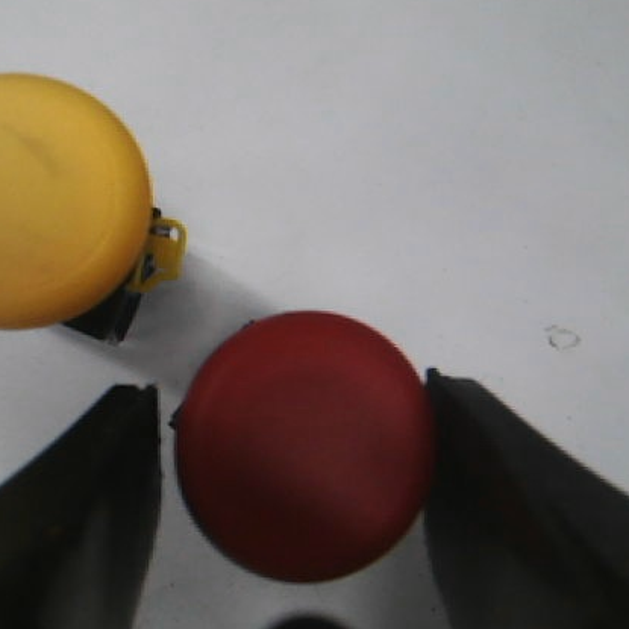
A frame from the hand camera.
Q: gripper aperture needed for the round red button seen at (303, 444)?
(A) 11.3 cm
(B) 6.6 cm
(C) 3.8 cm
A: (C) 3.8 cm
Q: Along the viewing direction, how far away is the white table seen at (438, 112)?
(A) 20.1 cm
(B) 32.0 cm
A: (A) 20.1 cm
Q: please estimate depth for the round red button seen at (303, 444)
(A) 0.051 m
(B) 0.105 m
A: (B) 0.105 m
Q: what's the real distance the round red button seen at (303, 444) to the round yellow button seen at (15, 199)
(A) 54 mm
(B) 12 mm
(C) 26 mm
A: (A) 54 mm
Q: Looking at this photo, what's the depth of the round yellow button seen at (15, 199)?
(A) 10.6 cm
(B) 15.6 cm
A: (A) 10.6 cm
